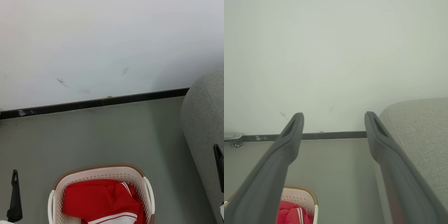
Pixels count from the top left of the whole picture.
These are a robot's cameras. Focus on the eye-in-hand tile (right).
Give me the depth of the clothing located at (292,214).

45.7 cm

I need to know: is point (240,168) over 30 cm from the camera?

Yes

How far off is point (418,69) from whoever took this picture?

70.6 cm

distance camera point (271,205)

6.2 cm

